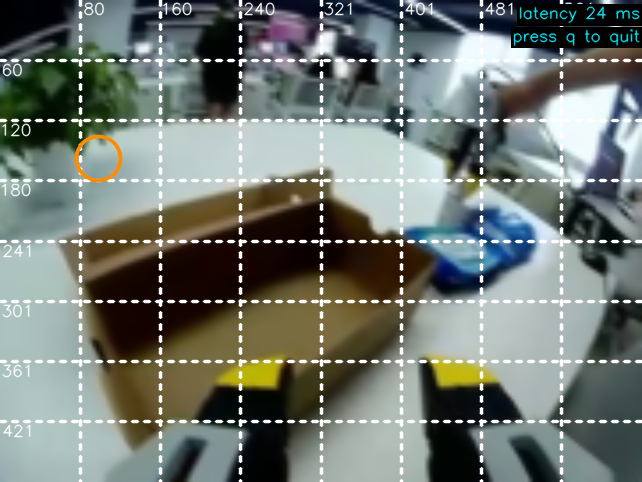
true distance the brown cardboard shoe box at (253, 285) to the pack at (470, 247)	32.0 centimetres
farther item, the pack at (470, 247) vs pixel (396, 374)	the pack at (470, 247)
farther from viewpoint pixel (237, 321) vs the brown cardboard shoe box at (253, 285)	the brown cardboard shoe box at (253, 285)
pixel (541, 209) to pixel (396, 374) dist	280.3 centimetres
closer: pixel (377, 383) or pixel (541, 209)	pixel (377, 383)
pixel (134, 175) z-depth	52.2 centimetres
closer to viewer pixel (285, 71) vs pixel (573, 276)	pixel (573, 276)
